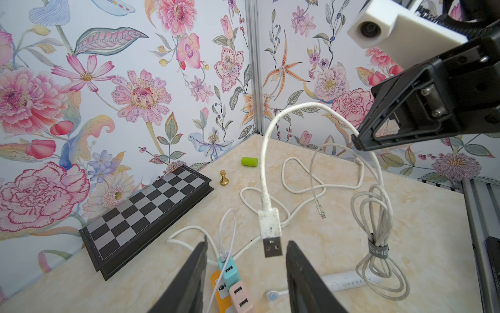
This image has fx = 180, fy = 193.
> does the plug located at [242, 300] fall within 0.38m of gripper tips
yes
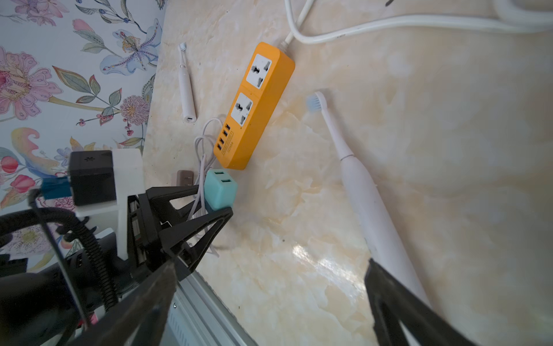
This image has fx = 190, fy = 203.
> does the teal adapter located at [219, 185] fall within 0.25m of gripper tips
yes
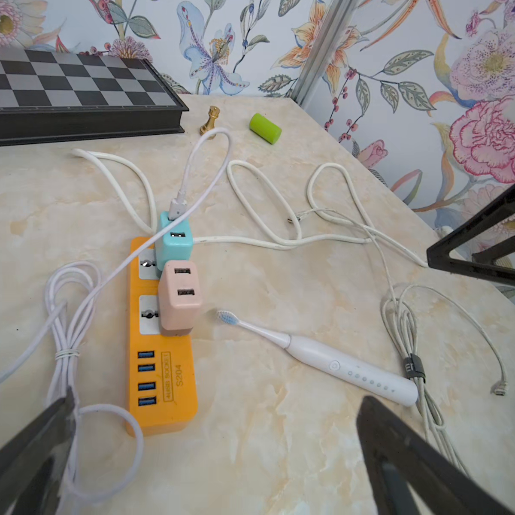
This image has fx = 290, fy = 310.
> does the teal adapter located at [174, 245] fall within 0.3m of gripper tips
yes
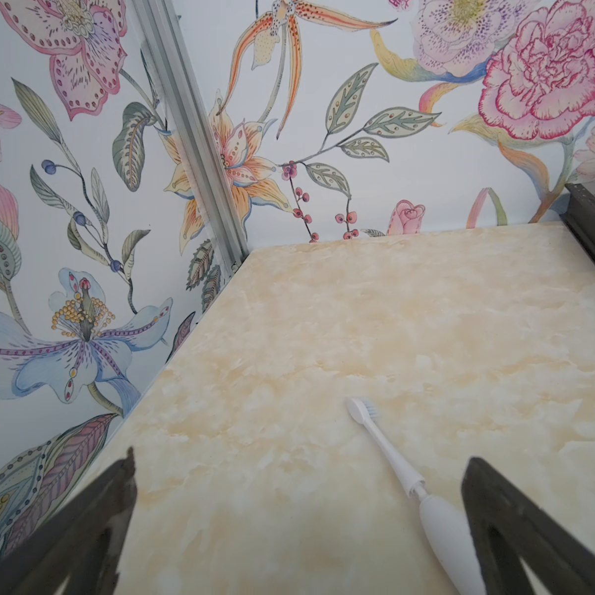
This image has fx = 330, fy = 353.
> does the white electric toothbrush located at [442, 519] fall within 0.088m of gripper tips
no
